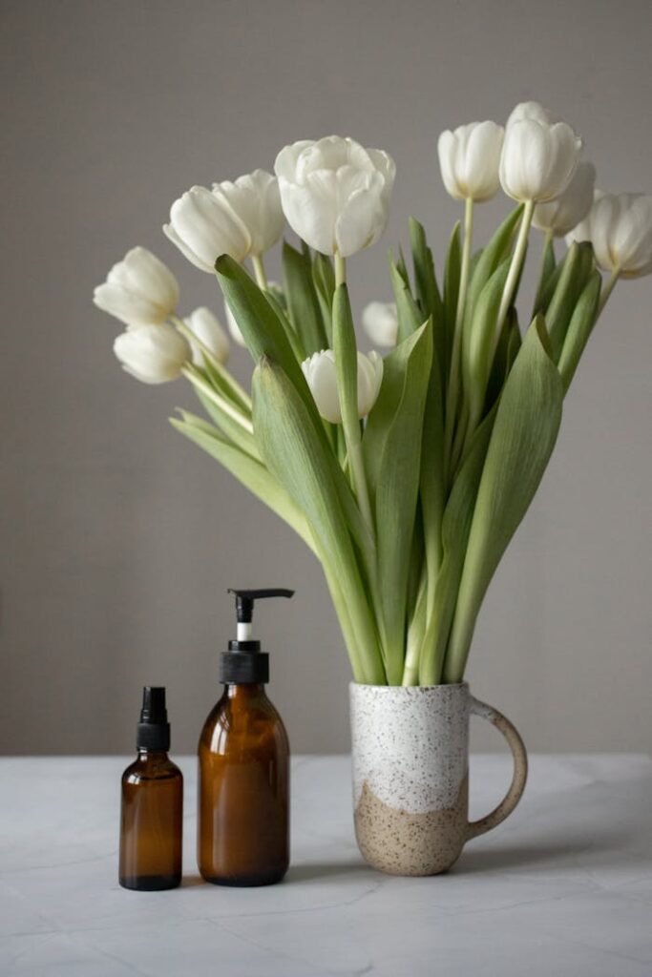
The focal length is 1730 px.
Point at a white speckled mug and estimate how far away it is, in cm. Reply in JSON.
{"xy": [420, 774], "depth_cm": 103.4}
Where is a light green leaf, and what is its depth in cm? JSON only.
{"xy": [508, 481], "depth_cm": 103.6}
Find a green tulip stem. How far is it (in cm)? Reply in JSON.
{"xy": [457, 329], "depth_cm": 107.4}
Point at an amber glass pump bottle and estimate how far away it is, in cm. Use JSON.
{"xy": [244, 768], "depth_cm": 100.1}
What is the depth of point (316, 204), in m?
0.996
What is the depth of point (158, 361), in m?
1.127
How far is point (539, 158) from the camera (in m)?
1.018
